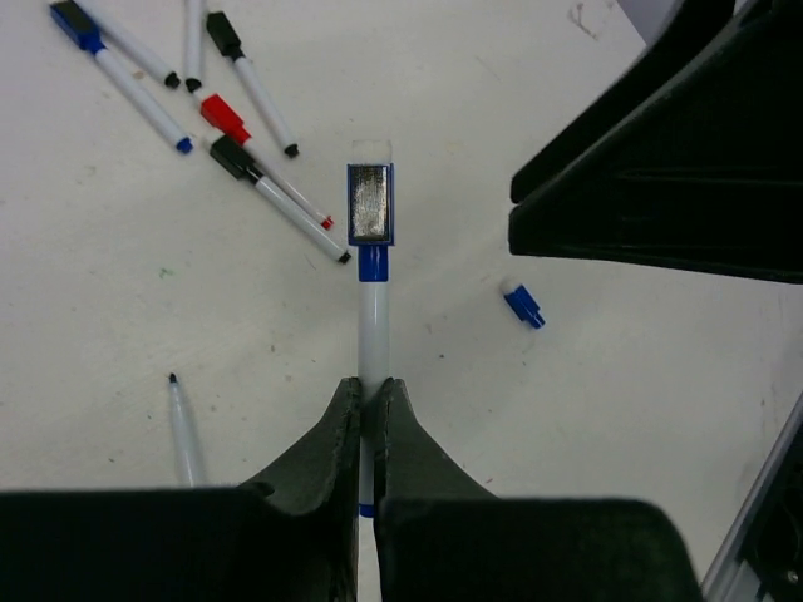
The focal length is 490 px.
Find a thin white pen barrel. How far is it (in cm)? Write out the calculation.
Position in the image: (113, 68)
Endpoints: (98, 52), (179, 140)
Span in pixels = sqrt((179 - 98)**2 + (140 - 52)**2) = 120 px
Real span ~ 6.7 cm
Depth = focal length * real span / span in pixels = 490 * 6.7 / 120 = 27.4 cm
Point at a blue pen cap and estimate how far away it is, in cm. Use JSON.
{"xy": [77, 24], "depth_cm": 26.8}
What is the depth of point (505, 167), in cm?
39.7
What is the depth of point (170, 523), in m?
0.032
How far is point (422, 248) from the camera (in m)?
0.337
